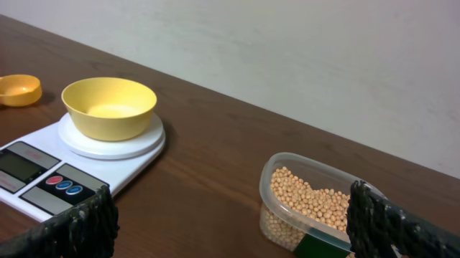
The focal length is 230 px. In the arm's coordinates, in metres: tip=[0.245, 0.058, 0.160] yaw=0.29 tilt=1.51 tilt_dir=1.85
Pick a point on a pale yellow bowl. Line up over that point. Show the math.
Pale yellow bowl: at (109, 103)
Where the gripper would land: below the picture
Gap right in the picture ≈ -0.165 m
Gap up in the picture ≈ 0.263 m
Picture right, in the arm's axes = (cos(yaw), sin(yaw)) = (cos(0.29), sin(0.29)) = (0.958, 0.286)
Picture up, in the arm's axes = (-sin(yaw), cos(yaw)) = (-0.286, 0.958)
Move = gap right · picture right + gap up · picture up = -0.165 · (0.958, 0.286) + 0.263 · (-0.286, 0.958) = (-0.233, 0.205) m
Target = tip + move = (0.245, 0.058) + (-0.233, 0.205) = (0.012, 0.263) m
Length of the move = √((-0.233)² + 0.205²) = 0.310 m
Lined up to begin with (within 0.02 m)? 0.310 ≥ 0.02, so no
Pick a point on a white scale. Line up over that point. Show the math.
White scale: at (58, 164)
Where the gripper would land: below the picture
Gap right in the picture ≈ -0.180 m
Gap up in the picture ≈ 0.157 m
Picture right, in the arm's axes = (cos(yaw), sin(yaw)) = (cos(0.29), sin(0.29)) = (0.958, 0.286)
Picture up, in the arm's axes = (-sin(yaw), cos(yaw)) = (-0.286, 0.958)
Move = gap right · picture right + gap up · picture up = -0.180 · (0.958, 0.286) + 0.157 · (-0.286, 0.958) = (-0.217, 0.099) m
Target = tip + move = (0.245, 0.058) + (-0.217, 0.099) = (0.028, 0.157) m
Length of the move = √((-0.217)² + 0.099²) = 0.239 m
Lined up to begin with (within 0.02 m)? 0.239 ≥ 0.02, so no
